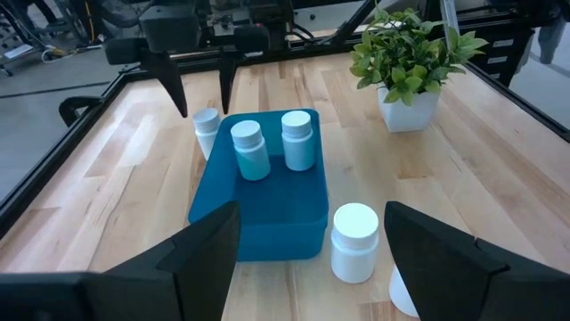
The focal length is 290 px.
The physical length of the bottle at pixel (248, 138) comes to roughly 7.8 centimetres.
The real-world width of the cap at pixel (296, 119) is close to 3.4 centimetres.
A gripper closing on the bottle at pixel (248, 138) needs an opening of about 3.7 centimetres.
